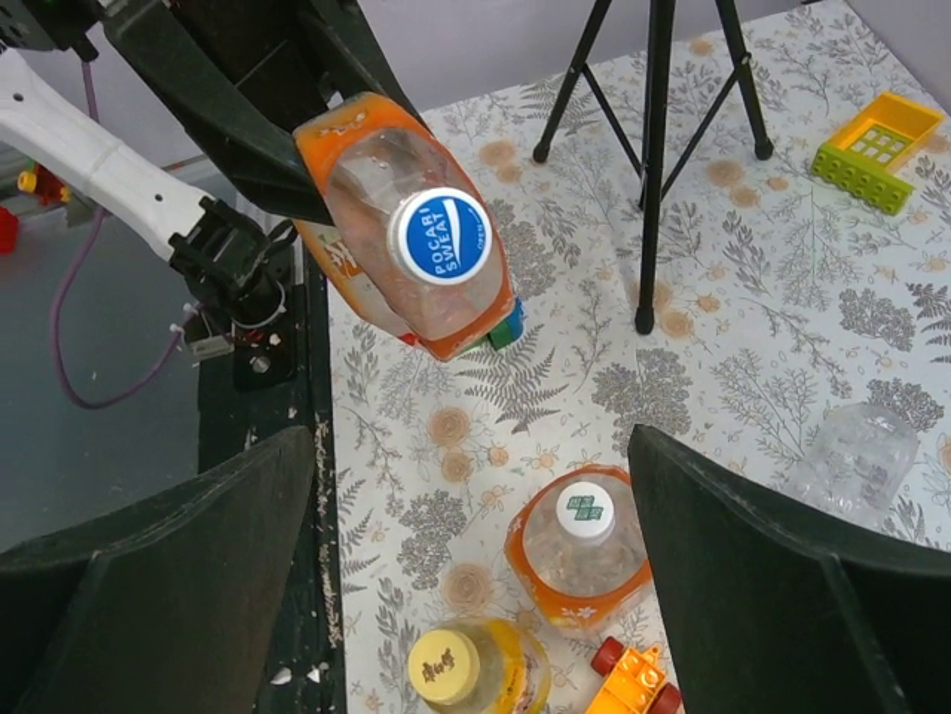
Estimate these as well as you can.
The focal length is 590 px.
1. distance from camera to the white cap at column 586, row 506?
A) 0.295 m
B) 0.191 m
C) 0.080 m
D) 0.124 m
A) 0.295 m
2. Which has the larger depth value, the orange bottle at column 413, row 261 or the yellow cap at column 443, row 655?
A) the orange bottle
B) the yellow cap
B) the yellow cap
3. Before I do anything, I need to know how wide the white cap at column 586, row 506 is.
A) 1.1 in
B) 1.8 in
A) 1.1 in
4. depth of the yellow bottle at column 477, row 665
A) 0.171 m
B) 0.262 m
B) 0.262 m
